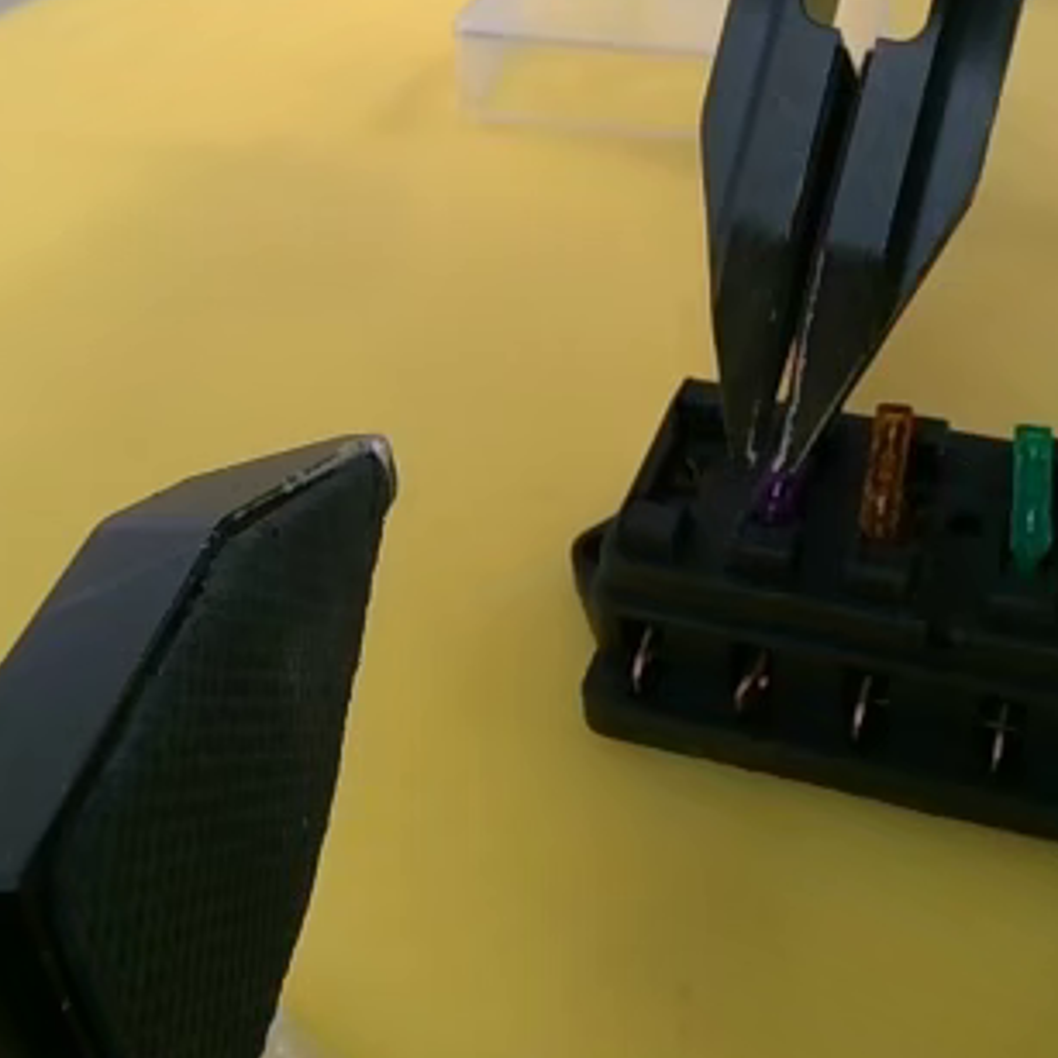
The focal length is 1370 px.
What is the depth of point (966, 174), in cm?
15.6
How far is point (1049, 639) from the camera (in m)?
0.17
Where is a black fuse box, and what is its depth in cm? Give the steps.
Location: (1049, 701)
Opposite edges: (939, 810), (1012, 494)
Span in the image = sqrt((1012 - 939)**2 + (810 - 494)**2) = 324 px
Physical span ~ 4.1 cm
Depth = focal length * physical span / span in the image = 1370 * 4.1 / 324 = 17.3 cm
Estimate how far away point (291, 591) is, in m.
0.08
